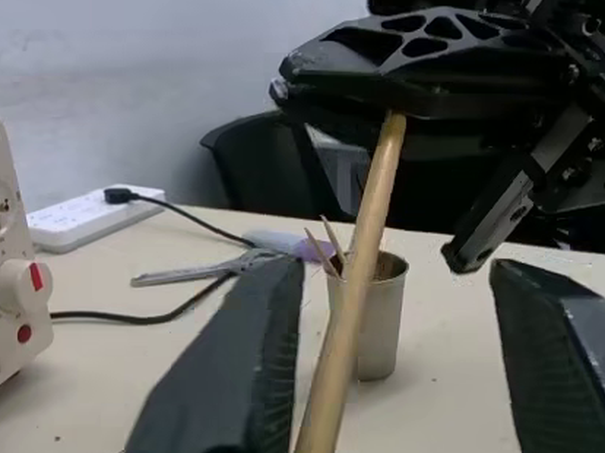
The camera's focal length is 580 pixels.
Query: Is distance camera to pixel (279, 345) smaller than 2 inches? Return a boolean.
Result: False
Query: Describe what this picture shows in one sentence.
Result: A robot's wrist camera looks across a pale tabletop with a metal cup, a wooden stick, a tool, a cable and a white power strip, with black robotic parts overhead.
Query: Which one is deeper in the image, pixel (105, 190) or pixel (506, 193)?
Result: Pixel (105, 190)
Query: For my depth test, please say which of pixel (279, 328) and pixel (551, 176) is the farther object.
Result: Pixel (551, 176)
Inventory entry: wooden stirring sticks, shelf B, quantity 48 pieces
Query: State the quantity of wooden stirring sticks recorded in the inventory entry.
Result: The entry records 48 pieces.
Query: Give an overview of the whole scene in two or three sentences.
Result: Dark gripper fingers frame a pale table where a metal cup holds thin wooden sticks, and a longer wooden stick slants across the foreground. Behind the cup are a metal hand tool and a black cable plugged into a white power strip, with a white device at the left edge. Black mechanical parts fill the upper right, and a plain light wall and a dark chair-like shape are in the background.
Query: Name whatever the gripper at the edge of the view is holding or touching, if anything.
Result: Possibly a wooden stick; contact is unclear
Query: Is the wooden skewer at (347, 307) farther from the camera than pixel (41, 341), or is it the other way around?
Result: Pixel (41, 341)
